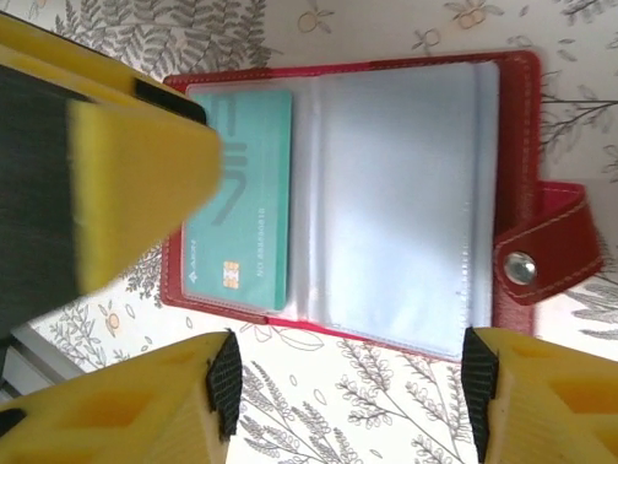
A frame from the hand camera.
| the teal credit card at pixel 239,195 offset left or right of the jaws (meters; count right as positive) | -0.04 |
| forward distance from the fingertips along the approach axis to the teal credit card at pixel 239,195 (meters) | 0.10 |
